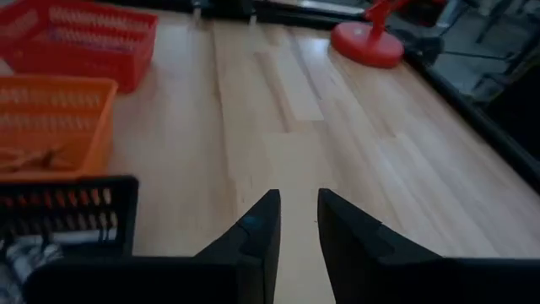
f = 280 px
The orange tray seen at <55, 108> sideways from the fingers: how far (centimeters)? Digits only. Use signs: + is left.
21.1
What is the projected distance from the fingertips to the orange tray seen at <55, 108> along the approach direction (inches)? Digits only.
6.0
